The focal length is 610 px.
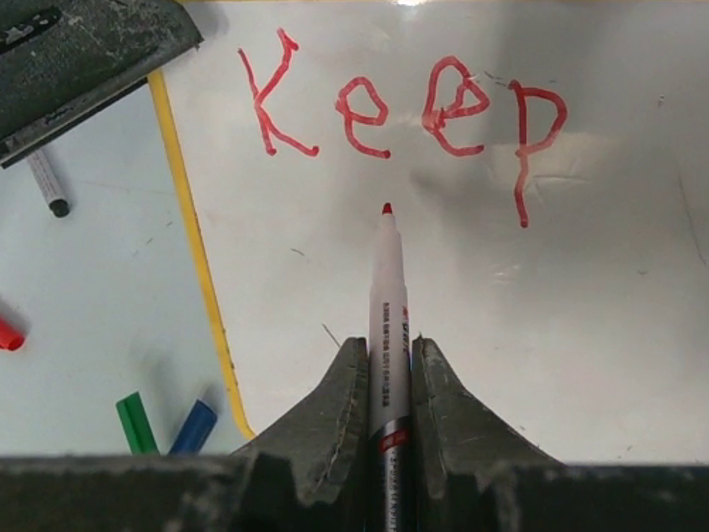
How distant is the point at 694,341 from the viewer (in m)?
0.207

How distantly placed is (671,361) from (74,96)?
212mm

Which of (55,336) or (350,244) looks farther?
(55,336)

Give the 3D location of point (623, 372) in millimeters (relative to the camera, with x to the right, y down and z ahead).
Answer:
(100, 40, 220)

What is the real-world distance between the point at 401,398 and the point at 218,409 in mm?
240

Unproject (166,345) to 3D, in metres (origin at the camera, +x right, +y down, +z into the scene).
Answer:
(-0.106, 0.046, 0.351)

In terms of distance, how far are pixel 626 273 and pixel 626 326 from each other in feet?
0.071

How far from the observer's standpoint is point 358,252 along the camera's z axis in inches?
8.69

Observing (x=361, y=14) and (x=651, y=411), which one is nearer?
(x=361, y=14)

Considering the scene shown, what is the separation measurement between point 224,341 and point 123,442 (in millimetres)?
128

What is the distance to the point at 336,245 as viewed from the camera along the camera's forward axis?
0.222m

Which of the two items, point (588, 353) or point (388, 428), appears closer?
point (388, 428)

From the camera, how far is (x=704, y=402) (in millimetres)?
217

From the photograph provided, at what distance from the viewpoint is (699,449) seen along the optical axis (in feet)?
0.745

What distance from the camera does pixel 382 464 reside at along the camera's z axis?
10.2 centimetres

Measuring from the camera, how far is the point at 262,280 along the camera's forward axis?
0.237 meters

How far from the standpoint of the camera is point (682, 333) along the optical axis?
0.207 meters

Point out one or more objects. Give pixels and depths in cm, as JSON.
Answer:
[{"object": "red marker", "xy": [388, 275], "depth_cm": 15.8}]
